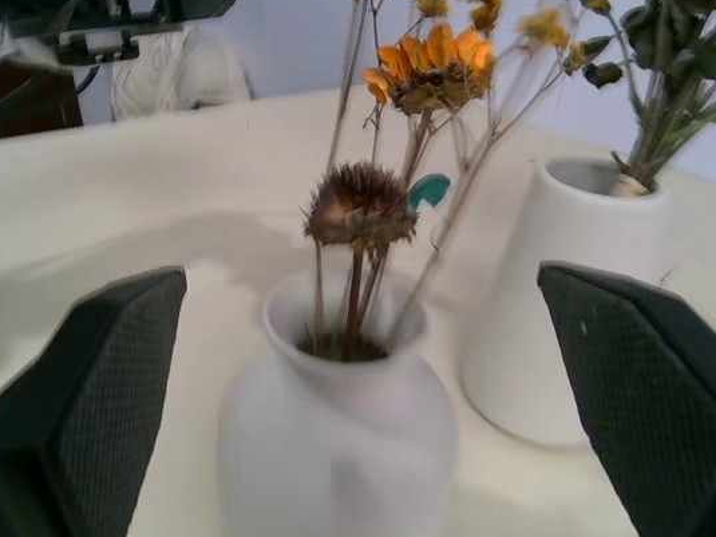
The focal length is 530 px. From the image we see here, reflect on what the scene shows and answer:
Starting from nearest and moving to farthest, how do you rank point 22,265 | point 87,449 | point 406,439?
1. point 87,449
2. point 406,439
3. point 22,265

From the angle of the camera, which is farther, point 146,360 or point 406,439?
point 406,439

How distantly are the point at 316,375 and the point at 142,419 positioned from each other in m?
0.076

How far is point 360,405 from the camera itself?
0.489 ft

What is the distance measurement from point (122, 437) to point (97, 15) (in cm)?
27.1

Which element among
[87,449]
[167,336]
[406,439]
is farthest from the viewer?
[406,439]

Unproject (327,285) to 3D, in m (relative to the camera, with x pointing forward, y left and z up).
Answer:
(0.172, 0.010, -0.005)

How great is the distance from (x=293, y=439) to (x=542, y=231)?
161 mm

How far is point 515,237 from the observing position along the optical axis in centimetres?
27.2

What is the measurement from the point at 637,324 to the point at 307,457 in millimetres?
103

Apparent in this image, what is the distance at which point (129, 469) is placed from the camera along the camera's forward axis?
0.238ft

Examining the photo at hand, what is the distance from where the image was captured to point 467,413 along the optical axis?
305 millimetres

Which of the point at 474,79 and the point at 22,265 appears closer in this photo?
the point at 474,79

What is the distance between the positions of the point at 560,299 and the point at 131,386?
75 millimetres

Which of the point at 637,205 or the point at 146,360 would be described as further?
the point at 637,205

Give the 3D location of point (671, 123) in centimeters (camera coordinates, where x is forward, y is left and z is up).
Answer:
(23.6, -13.7, 6.3)

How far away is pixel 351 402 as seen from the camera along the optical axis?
5.88 inches

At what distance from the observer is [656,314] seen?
0.246ft

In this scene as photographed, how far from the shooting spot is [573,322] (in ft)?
0.311

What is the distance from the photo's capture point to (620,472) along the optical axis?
0.081 metres

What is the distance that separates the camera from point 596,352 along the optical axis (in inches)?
3.40

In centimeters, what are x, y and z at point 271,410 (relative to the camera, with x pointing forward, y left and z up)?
(15.6, 2.6, -4.2)

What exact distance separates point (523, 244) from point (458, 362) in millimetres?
104
